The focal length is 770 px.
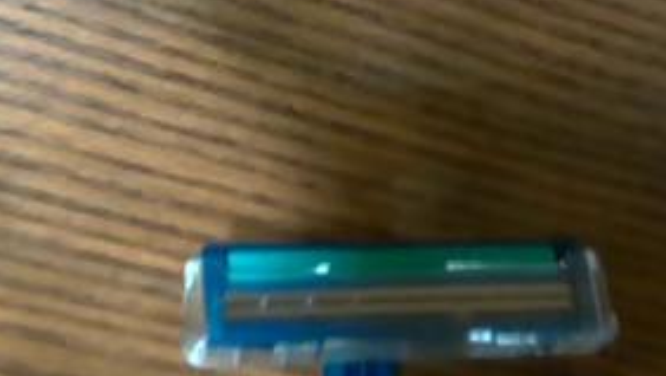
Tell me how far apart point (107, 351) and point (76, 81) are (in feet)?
0.110

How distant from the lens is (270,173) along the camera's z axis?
0.090 metres

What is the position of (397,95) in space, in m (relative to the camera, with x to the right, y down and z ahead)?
(0.007, -0.010, 0.091)

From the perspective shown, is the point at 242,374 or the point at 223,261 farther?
the point at 242,374

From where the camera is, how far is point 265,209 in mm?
91

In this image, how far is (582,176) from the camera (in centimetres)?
9.9

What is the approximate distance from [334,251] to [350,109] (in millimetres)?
19

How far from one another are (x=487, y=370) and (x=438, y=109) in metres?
0.036

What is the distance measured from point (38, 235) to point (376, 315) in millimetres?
40

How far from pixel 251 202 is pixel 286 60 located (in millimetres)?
17

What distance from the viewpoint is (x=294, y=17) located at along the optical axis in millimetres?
86

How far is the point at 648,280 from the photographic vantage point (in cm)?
10.6

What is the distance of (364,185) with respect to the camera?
93 millimetres

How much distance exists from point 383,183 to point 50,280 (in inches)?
1.63

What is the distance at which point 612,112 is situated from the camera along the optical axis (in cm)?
9.7

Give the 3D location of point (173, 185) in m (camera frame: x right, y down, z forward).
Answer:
(-0.019, 0.000, 0.088)

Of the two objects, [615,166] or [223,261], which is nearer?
[223,261]

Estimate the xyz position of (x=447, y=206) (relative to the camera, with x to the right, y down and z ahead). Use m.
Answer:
(0.013, 0.003, 0.096)

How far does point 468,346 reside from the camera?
0.262ft

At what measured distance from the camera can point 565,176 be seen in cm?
9.8
